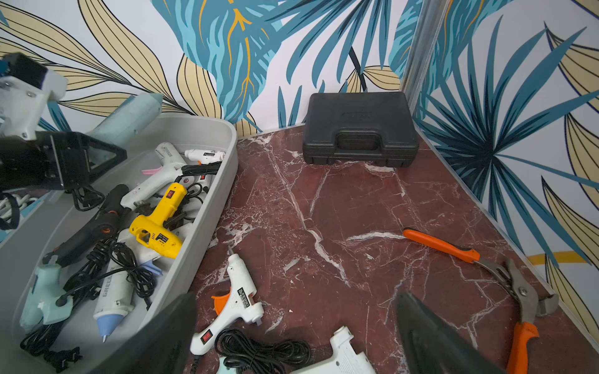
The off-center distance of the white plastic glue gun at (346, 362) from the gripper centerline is 0.06 metres right.
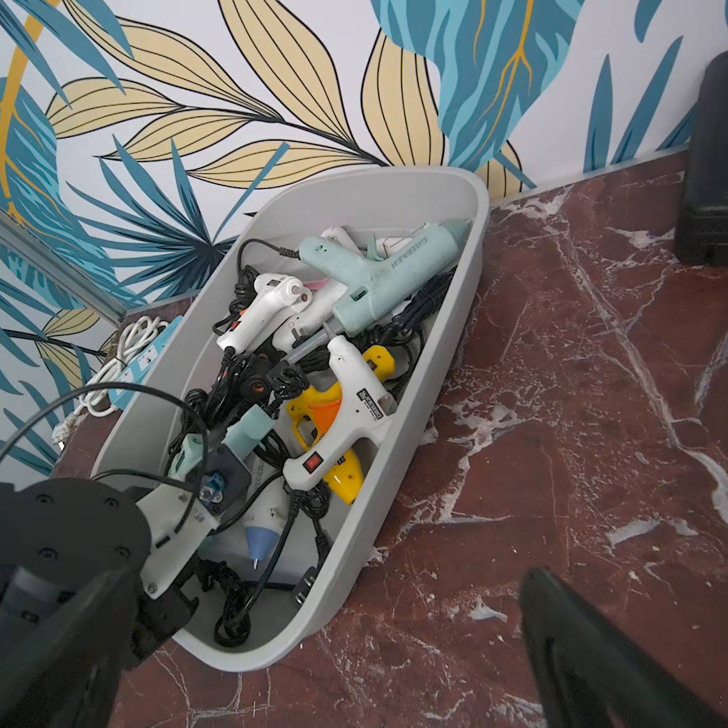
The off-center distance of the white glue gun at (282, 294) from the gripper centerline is 0.05 metres left.
